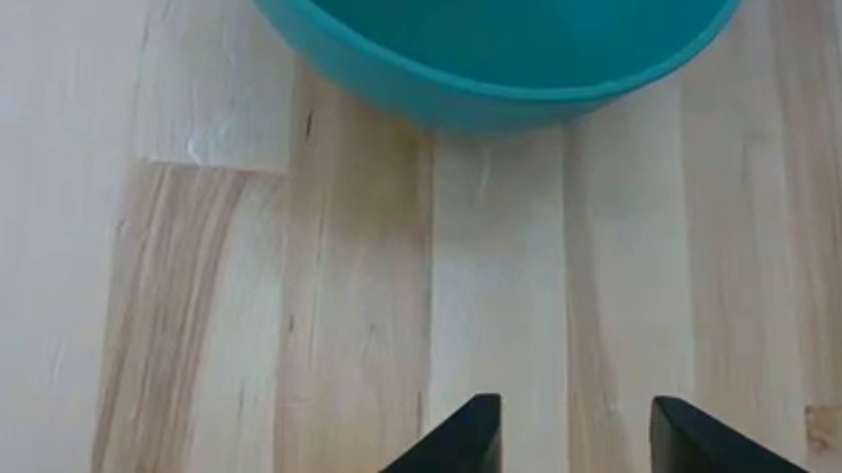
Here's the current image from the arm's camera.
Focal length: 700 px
- how much do we translate the arm in the plane normal to the approach direction to target the dark teal bowl at 490,7
- 19 millimetres left and 69 millimetres up, then it's aligned.
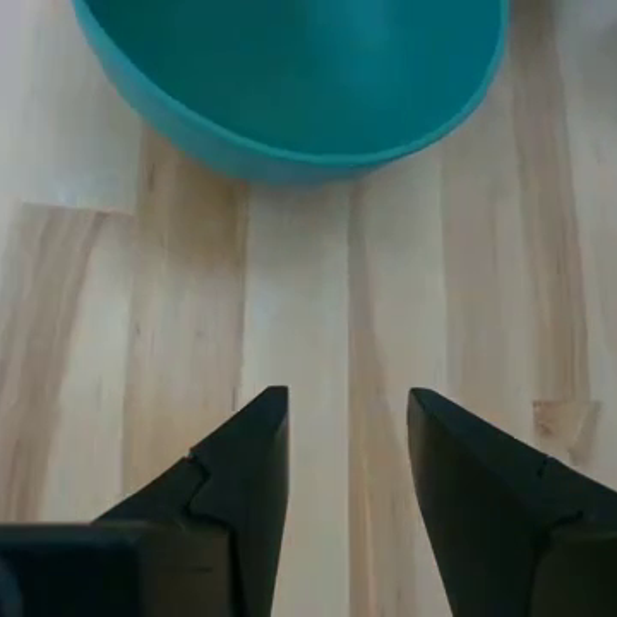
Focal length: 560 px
- how much do we translate the arm in the plane normal to the approach direction to target the dark teal bowl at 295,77
- 12 millimetres left and 69 millimetres up, then it's aligned.
